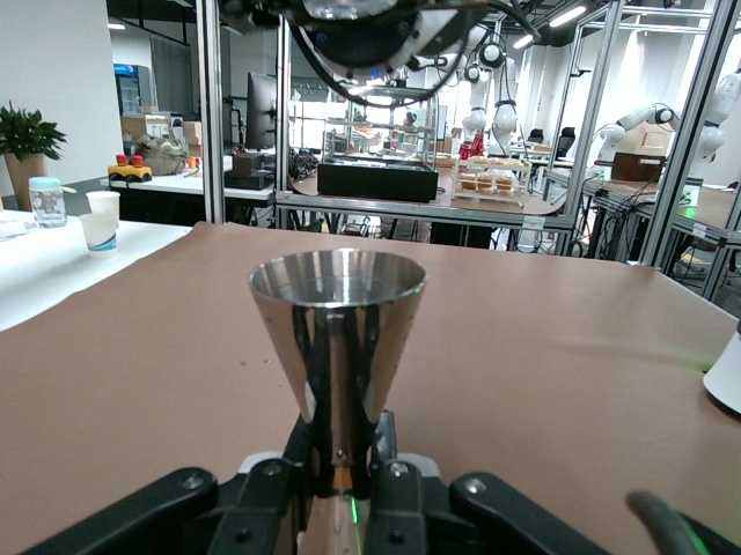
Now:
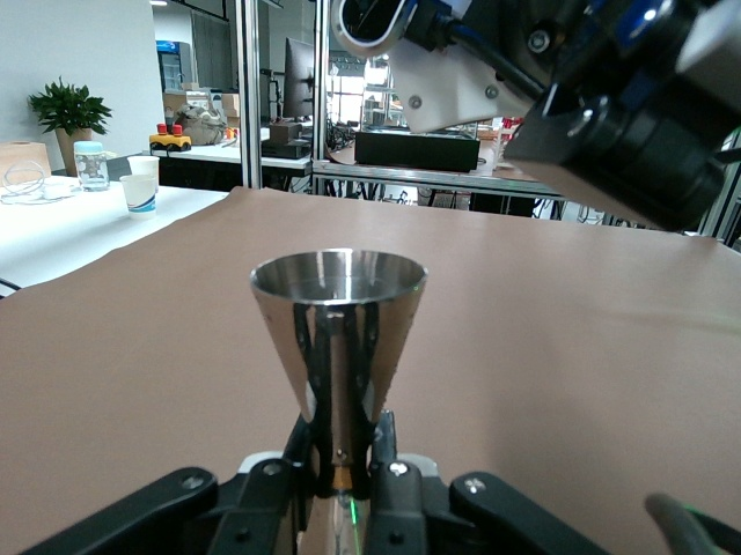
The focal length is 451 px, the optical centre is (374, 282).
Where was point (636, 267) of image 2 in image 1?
[583, 297]
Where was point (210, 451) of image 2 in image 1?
hidden
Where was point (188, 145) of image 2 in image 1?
[148, 175]
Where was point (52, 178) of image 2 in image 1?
[5, 214]
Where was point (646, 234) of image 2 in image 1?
[592, 263]
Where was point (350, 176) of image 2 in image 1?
[313, 206]
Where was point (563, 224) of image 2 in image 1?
[517, 256]
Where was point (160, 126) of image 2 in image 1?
[119, 157]
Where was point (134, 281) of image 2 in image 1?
[98, 326]
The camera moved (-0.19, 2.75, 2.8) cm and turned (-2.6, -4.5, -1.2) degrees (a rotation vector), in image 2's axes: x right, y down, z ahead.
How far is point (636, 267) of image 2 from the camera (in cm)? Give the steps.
Match in image 1: (583, 297)
Lens distortion: small
Without the rotation = (583, 297) rotated by (2.6, 4.5, 1.2) degrees = (627, 282)
Disparity in y = 282 - 267 = 15 px
Pixels from centre = 282 - 282 = 0 px
Depth = (focal length * move down - pixels from centre * move ahead) / disparity = (451 * 2.75 - 0 * 2.8) / 15 = (1240.25 - 0) / 15 = 1240.25 / 15 = 82.7 cm
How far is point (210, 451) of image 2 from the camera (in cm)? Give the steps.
Match in image 1: hidden, so can't triangulate
Depth by eye ~ 35.6 cm
